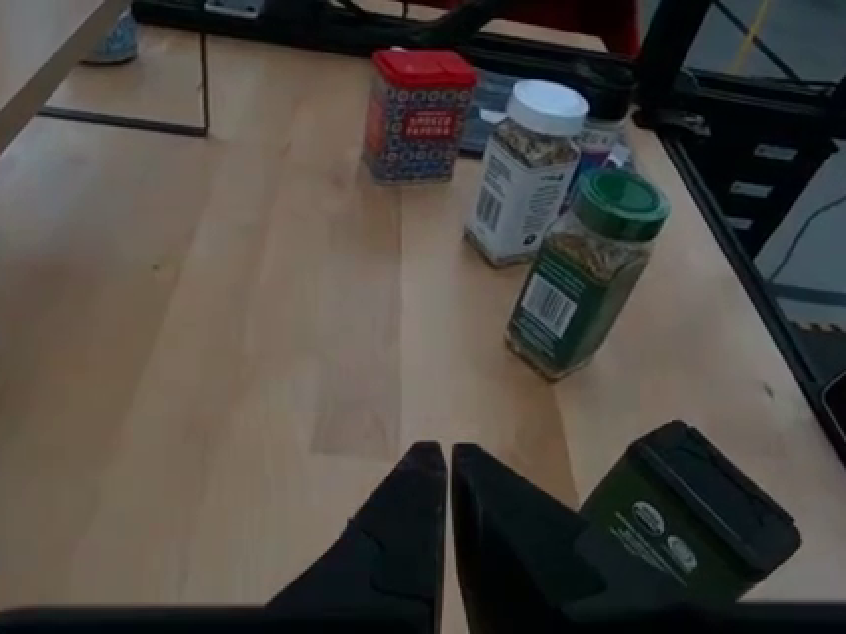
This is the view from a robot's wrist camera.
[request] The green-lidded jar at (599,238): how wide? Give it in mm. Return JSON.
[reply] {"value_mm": 49}
